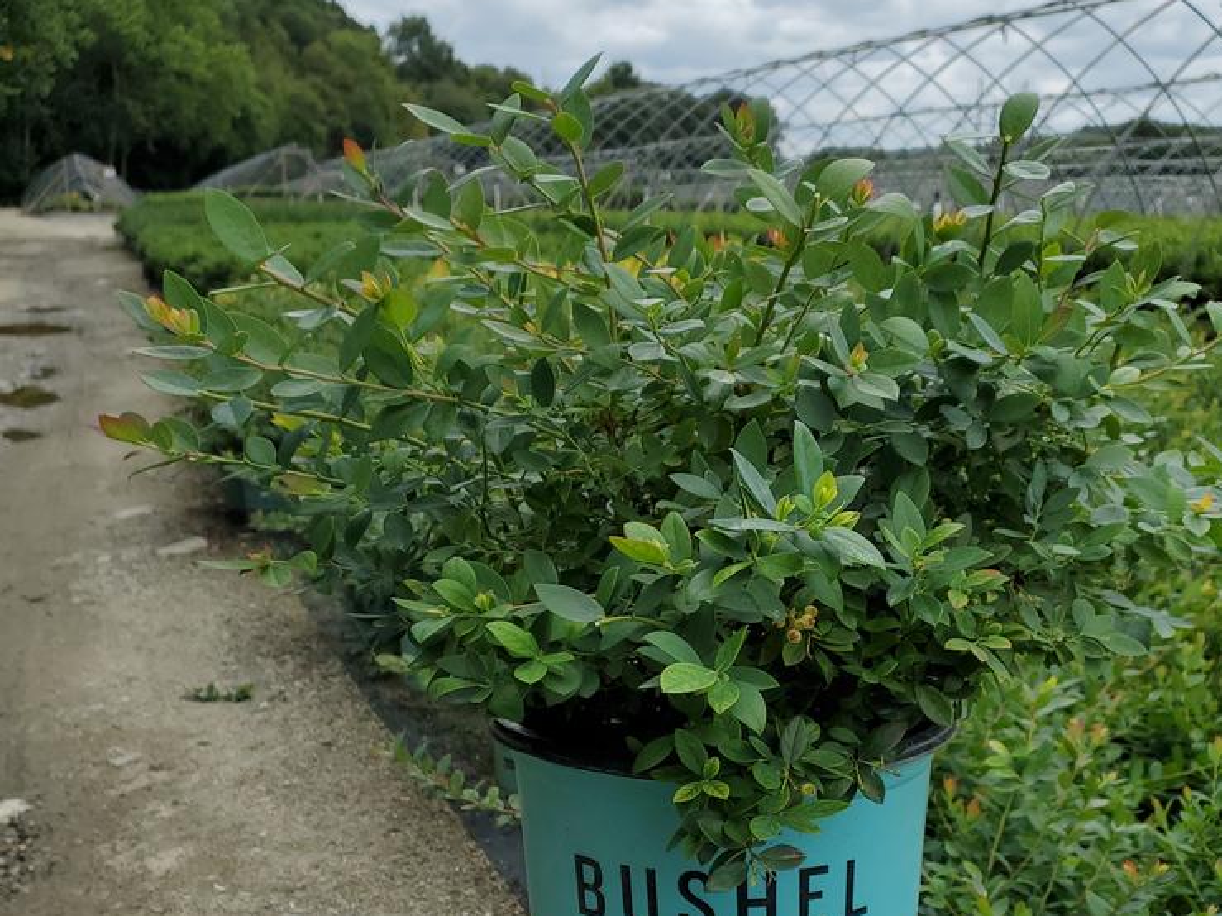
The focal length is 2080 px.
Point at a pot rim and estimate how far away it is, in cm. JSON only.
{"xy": [615, 769], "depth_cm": 114.6}
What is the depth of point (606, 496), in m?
1.214
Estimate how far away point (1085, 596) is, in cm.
120.7
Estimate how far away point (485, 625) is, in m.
1.101
